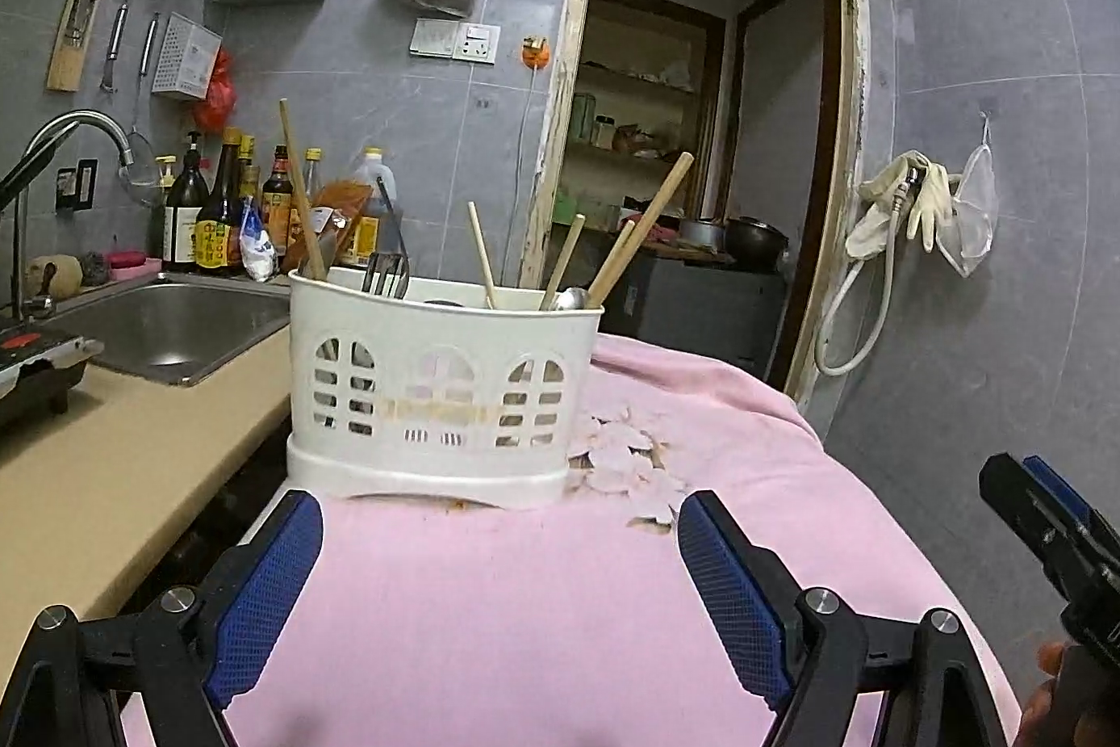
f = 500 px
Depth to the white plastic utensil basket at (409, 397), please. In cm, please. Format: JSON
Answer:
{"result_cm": 26.6}
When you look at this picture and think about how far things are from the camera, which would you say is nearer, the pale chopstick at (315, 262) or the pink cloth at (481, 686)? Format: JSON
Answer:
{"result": "pink cloth"}
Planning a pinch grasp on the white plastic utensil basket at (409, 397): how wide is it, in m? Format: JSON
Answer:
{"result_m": 0.171}
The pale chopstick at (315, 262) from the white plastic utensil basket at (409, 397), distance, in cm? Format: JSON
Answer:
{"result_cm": 8.9}
